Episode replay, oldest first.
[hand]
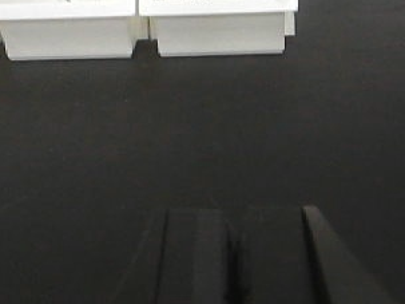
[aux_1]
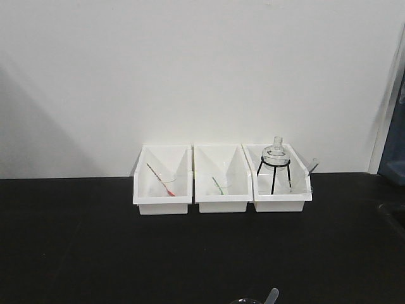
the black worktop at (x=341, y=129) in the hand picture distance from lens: 51.7 cm
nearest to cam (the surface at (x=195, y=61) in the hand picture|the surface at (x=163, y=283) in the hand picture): the surface at (x=163, y=283) in the hand picture
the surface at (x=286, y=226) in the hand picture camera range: 10.9 cm
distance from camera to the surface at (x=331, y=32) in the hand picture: 70.3 cm
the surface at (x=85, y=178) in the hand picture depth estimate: 47.9 cm
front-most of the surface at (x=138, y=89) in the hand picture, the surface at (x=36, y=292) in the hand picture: the surface at (x=36, y=292) in the hand picture
